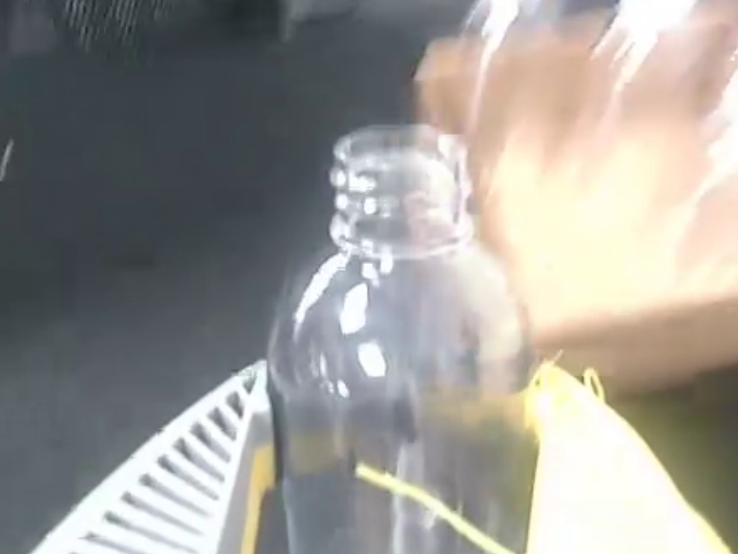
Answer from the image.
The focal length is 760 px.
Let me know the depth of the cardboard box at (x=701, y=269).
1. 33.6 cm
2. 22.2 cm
1. 33.6 cm

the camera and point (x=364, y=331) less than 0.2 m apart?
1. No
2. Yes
2. Yes

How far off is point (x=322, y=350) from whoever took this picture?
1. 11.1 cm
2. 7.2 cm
1. 11.1 cm

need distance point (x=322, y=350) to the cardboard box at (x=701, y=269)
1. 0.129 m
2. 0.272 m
2. 0.272 m

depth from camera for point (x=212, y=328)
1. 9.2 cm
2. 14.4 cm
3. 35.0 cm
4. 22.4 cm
3. 35.0 cm

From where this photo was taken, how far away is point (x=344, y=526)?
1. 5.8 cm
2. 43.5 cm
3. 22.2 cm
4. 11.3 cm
4. 11.3 cm

